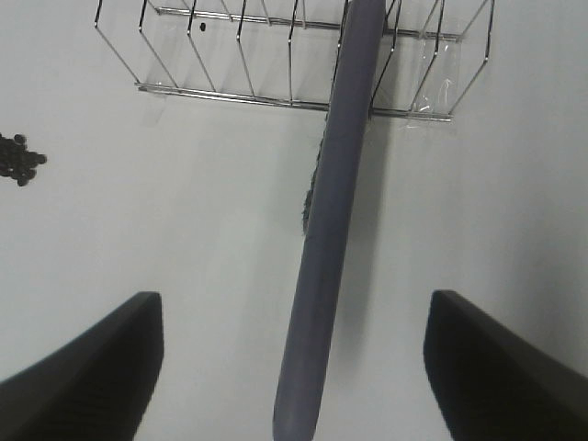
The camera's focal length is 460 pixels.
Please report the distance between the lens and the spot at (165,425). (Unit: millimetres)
Approximately 401 millimetres
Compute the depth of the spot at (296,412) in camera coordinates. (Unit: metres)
Approximately 0.275 metres
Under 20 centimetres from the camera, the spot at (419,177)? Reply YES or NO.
NO
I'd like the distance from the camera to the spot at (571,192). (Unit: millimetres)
Approximately 411 millimetres
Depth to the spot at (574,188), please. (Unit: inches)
Approximately 16.2 inches
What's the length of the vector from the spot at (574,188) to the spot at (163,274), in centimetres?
Approximately 37.4 centimetres
